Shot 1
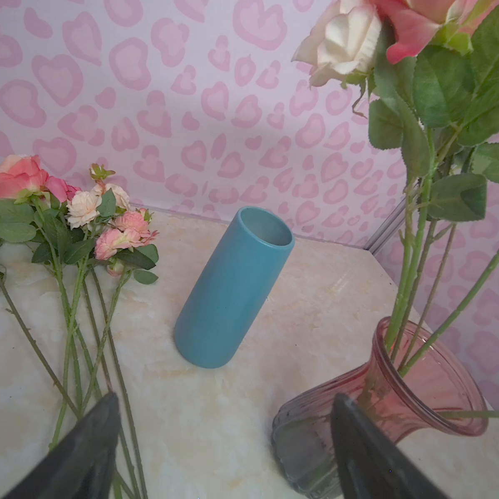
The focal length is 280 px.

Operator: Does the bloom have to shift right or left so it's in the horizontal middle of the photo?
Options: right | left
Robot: left
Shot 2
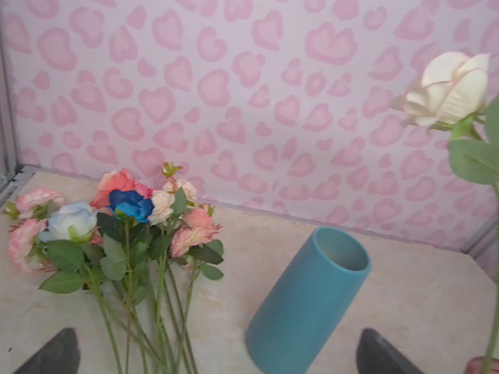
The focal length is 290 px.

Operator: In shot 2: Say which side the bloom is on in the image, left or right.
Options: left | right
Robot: right
